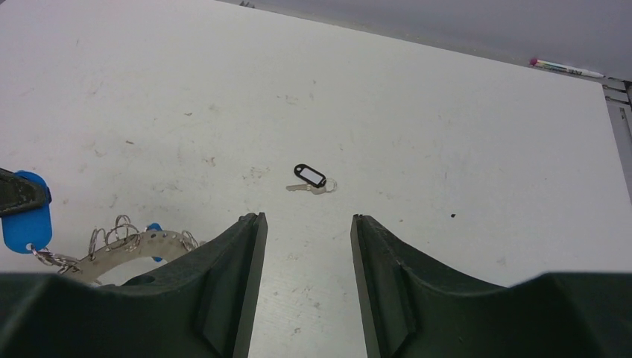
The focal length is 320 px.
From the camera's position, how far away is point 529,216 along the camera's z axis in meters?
0.43

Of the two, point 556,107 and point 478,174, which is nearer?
point 478,174

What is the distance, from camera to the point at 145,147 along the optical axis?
45.9 centimetres

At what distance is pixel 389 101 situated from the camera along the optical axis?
52.1cm

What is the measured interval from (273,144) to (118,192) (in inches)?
8.44

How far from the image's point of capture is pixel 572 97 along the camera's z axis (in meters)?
0.54

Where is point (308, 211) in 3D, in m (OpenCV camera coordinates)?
(-0.006, 0.043, 0.420)

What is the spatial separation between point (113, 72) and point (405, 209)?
511 mm

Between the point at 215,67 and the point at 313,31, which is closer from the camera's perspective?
the point at 215,67

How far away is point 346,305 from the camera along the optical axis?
0.36m

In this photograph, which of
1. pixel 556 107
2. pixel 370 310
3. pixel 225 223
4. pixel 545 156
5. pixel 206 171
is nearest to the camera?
pixel 370 310

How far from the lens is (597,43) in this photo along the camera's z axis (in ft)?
1.82

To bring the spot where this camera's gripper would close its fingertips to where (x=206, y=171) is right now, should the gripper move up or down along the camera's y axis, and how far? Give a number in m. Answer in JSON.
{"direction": "up", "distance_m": 0.028}

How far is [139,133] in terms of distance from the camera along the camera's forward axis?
471mm

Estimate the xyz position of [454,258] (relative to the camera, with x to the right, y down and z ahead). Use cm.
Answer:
(17.3, 9.8, 39.7)

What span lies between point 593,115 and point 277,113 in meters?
0.52

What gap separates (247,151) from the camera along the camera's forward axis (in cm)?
46.2

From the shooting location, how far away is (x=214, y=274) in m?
0.08

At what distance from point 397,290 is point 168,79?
55.2 cm

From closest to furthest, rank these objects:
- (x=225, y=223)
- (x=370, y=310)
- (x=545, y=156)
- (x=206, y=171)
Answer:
(x=370, y=310) → (x=225, y=223) → (x=206, y=171) → (x=545, y=156)

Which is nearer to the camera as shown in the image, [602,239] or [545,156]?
[602,239]

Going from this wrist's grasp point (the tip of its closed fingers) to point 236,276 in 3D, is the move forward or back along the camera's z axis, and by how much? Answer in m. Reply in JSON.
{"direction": "back", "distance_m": 0.052}

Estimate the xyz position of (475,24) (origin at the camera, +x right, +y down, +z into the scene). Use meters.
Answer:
(0.297, -0.282, 0.586)

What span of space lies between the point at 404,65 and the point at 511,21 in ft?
0.68

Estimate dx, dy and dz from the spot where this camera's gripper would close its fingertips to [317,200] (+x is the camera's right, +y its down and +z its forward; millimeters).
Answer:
(8, 10, 279)

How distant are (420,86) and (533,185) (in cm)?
22.8

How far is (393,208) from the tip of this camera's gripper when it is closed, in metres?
0.30
